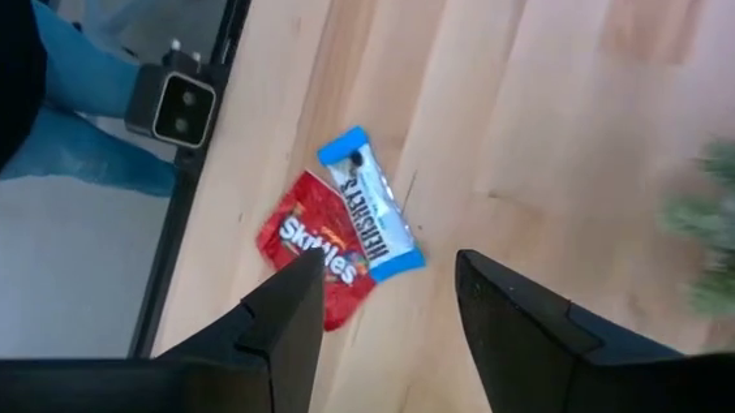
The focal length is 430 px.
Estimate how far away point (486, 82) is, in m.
0.25
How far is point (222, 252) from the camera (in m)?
0.30
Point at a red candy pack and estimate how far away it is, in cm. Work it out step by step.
Position in the image: (309, 223)
Edges: (280, 200), (362, 298)
Size in pixels = √((362 - 280)² + (298 - 200)²) = 128 px
Physical size ≈ 8.4 cm
Depth = focal length × physical size / size in pixels = 430 × 8.4 / 128 = 28.2 cm
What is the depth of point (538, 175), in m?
0.24
